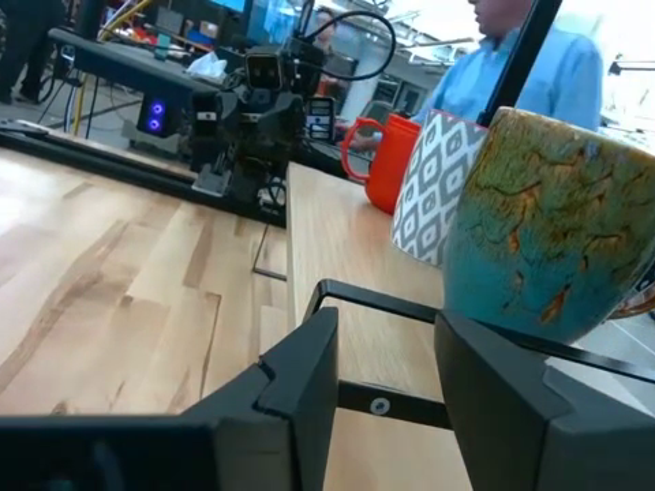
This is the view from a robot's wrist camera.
(1) In a straight line, how far is the red mug from the fingertips? Use mm. Roughly is fine. Tell me briefly.
Solution: Close to 349 mm.
